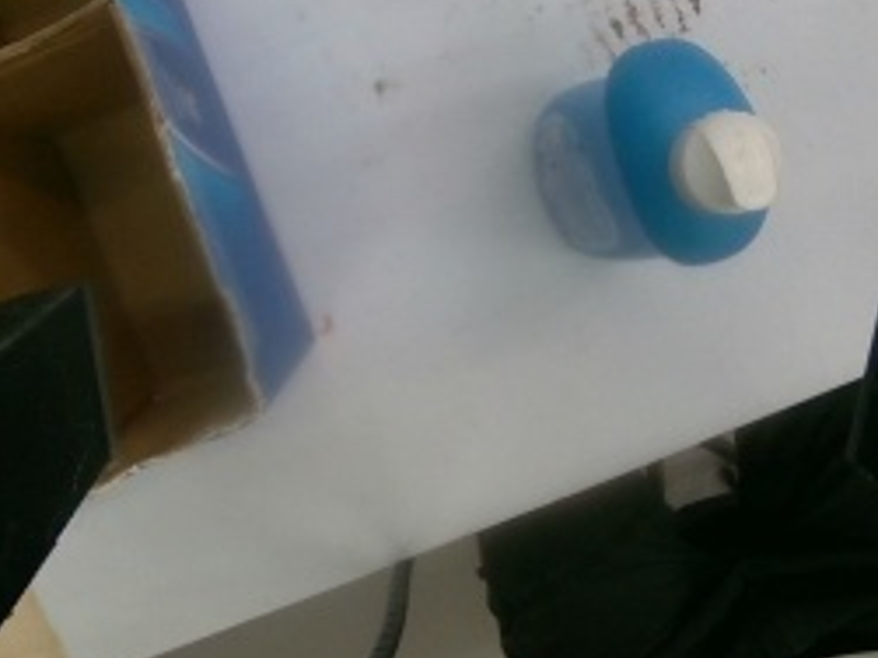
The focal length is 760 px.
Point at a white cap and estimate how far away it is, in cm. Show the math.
Position in the image: (725, 162)
Edge pixels: (725, 113), (725, 211)
Apparent span = 211 - 113 = 98 px
True span ≈ 3.1 cm
Distance from the camera = focal length * true span / apparent span = 760 * 3.1 / 98 = 24.0 cm
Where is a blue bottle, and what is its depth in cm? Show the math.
Position in the image: (655, 148)
Edge pixels: (601, 81), (715, 257)
Apparent span = sqrt((715 - 601)^2 + (257 - 81)^2) = 210 px
True span ≈ 7.6 cm
Distance from the camera = focal length * true span / apparent span = 760 * 7.6 / 210 = 27.5 cm
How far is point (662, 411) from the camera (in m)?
0.440
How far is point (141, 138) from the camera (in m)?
0.416
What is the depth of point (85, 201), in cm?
41.8
